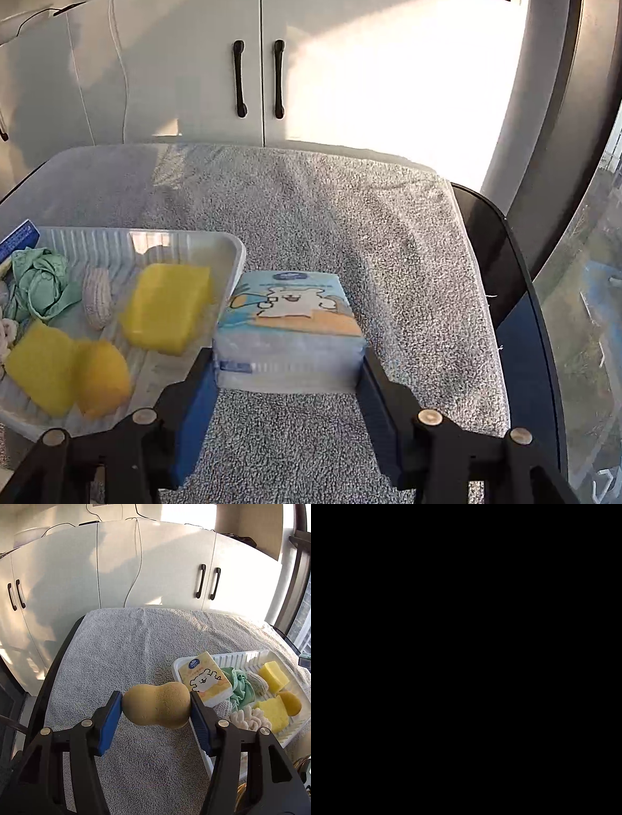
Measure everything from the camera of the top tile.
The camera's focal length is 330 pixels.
Query: What's the z-distance of the blue tissue pack @ (290, 330) from the camera?
Result: 102mm
Query: Say which is nearer to the lens: point (58, 438) or point (499, 331).
Result: point (58, 438)
Query: Of the grey towel @ (338, 235) and point (434, 66), which is a longer way from the camera?
Result: point (434, 66)
Query: Point (202, 298) and point (490, 454): which is further from the camera?
Result: point (202, 298)
Query: depth of point (132, 73)
Result: 447mm
Query: Could you estimate how far point (317, 45) is from the camera?
Result: 406mm
Query: How far apart are point (434, 66) and point (317, 45) in real space, point to point?
Result: 173mm
Query: Measure how far the blue tissue pack @ (290, 330) and the grey towel @ (338, 235) are from each other.
Result: 214mm
